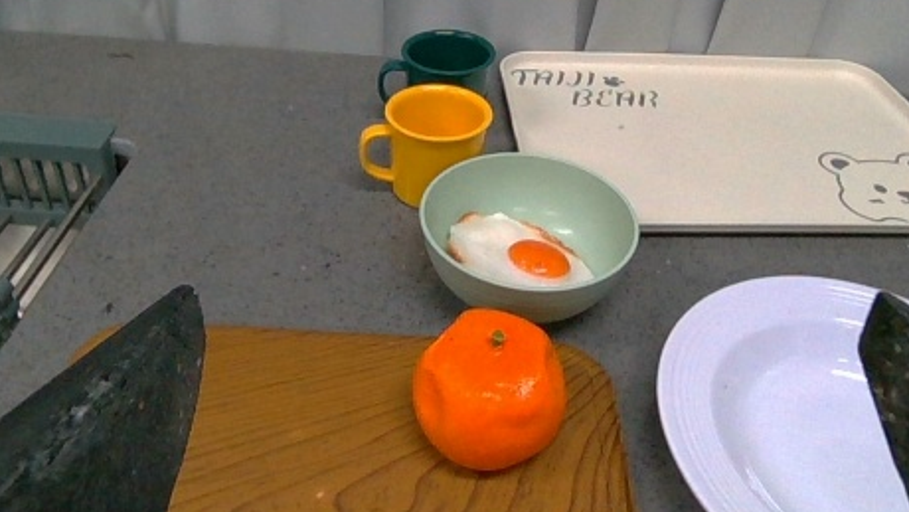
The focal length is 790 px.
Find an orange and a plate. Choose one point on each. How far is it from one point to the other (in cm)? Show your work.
Orange: pixel (487, 388), depth ~ 35.4 cm
Plate: pixel (763, 398), depth ~ 43.4 cm
Offset in the image plane ~ 15.9 cm
Depth offset = 43.4 - 35.4 = 8.0 cm
Total distance = sqrt(offset in the image plane**2 + depth offset**2) = sqrt(15.9**2 + 8.0**2) = 17.8 cm
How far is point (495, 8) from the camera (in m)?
0.75
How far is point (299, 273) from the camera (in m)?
0.51
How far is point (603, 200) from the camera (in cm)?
51.0
